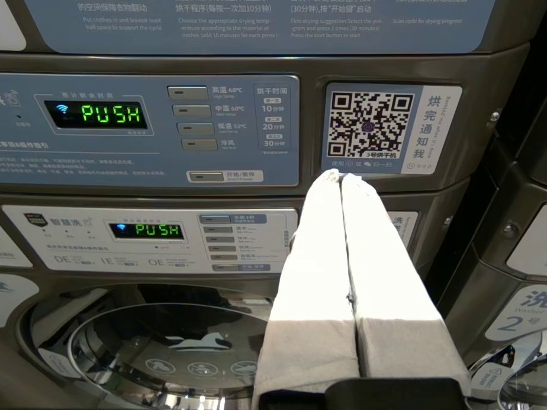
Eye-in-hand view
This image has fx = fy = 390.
How far into the scene is point column 244, row 286, counting from the camera? Answer: 18.3 inches
How far into the scene is point column 354, row 143, counting from the camera? Answer: 12.4 inches
How far into the scene is point column 256, row 50, counting from the camera? Answer: 10.1 inches
How far into the scene is point column 147, row 377, counting from the camera? Answer: 28.7 inches
